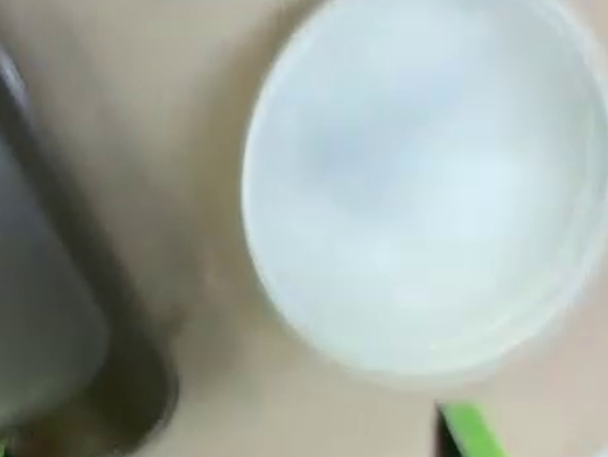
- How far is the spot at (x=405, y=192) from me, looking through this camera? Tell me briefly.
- Around 9.8 in.
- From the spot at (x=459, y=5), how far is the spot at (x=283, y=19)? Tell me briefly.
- Close to 2.3 in.
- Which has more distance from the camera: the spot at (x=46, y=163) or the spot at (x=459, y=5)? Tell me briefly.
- The spot at (x=459, y=5) lies farther out.
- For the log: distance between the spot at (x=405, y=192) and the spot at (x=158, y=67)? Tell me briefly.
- Just about 3.6 in.
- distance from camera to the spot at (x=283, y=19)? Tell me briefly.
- Somewhere near 8.8 in.
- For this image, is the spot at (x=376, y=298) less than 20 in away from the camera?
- Yes.
